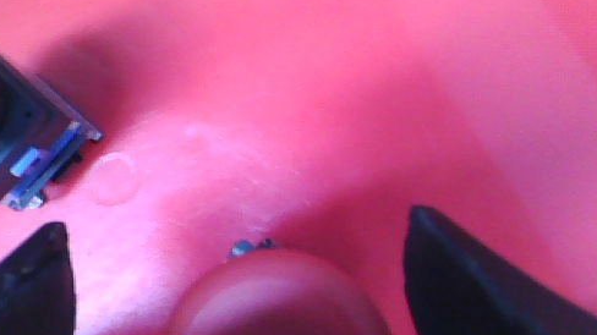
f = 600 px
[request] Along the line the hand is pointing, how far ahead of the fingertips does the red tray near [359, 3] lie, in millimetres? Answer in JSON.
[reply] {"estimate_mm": 80}
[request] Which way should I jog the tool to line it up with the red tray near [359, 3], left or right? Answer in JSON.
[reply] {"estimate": "right"}
